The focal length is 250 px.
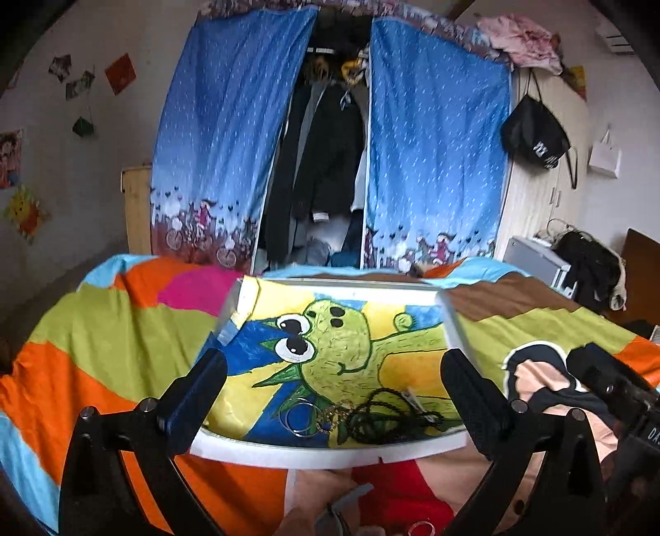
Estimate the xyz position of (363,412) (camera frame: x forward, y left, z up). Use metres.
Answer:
(0.273, -0.038, -0.162)

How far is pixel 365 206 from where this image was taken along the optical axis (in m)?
0.991

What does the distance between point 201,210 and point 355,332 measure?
0.951 meters

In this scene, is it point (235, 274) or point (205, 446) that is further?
point (235, 274)

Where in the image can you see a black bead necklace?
(380, 417)

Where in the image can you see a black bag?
(534,136)

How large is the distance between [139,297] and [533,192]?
5.310ft

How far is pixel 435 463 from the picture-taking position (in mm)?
241

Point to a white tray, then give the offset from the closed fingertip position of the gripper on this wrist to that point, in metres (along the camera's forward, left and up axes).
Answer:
(330, 454), offset (0.105, 0.001, -0.164)

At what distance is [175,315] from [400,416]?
1.290ft

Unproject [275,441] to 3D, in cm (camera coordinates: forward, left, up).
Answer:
(23.5, 6.3, -18.3)

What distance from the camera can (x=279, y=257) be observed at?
3.706 ft

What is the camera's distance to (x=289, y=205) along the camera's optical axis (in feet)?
3.343

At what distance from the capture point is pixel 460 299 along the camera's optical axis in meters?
0.489

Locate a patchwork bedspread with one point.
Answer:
(103, 338)

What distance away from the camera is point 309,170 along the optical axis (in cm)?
95.0

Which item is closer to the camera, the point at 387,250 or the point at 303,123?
the point at 303,123

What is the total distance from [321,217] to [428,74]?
2.745ft

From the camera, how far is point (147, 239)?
3.929ft

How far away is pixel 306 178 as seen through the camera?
3.164ft

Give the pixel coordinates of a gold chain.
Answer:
[334,412]

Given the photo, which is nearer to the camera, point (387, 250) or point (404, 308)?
point (404, 308)

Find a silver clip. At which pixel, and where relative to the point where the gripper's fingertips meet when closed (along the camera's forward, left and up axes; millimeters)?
(413, 398), offset (159, -106, -121)
